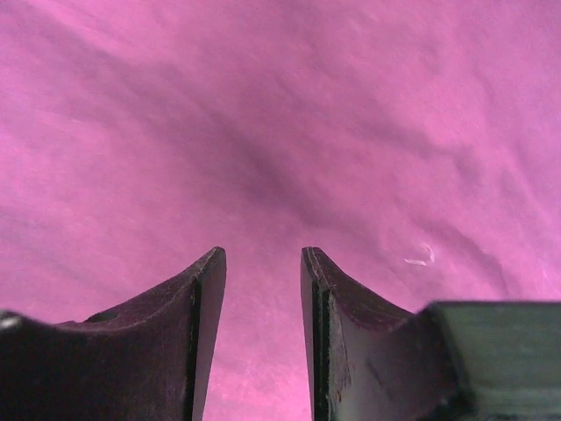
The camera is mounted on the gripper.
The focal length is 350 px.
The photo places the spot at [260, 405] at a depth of 11 in.
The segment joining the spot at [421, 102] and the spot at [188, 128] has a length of 4 in.
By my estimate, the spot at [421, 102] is 5 in from the camera.
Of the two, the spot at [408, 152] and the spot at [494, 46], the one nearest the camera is the spot at [494, 46].
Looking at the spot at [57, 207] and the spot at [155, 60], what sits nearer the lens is the spot at [155, 60].
